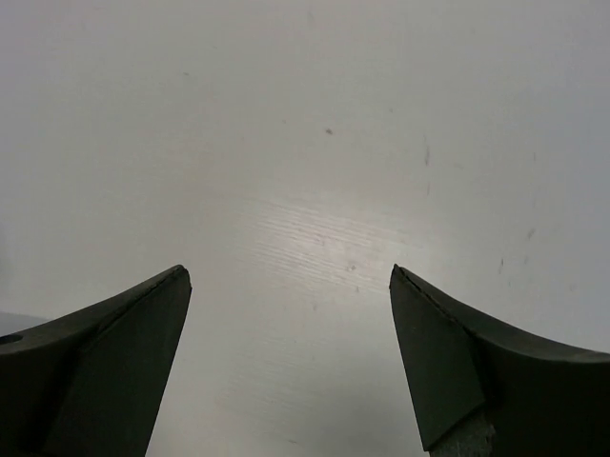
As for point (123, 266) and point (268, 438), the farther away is point (123, 266).
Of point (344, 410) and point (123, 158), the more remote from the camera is point (123, 158).
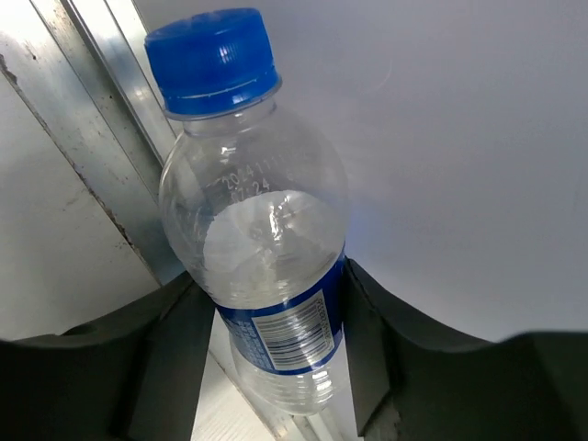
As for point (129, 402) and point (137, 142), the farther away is point (137, 142).
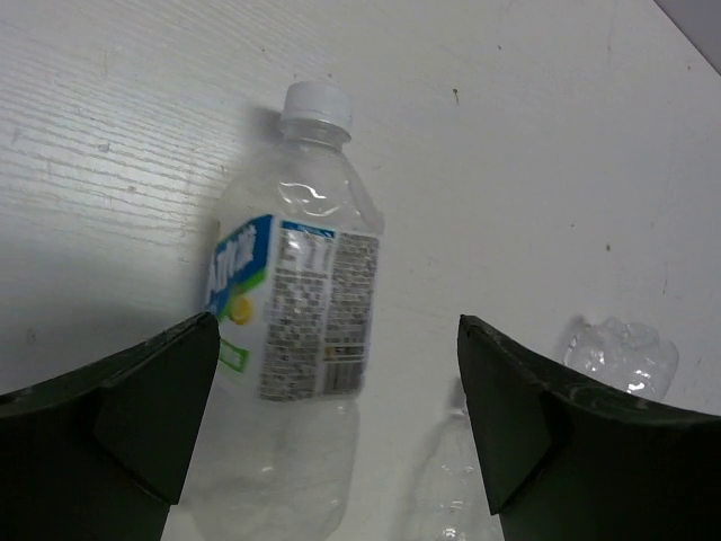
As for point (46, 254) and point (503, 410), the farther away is point (46, 254).
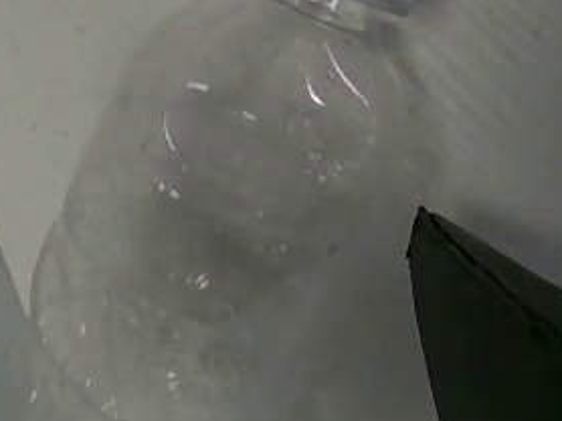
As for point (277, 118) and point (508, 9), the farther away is point (277, 118).
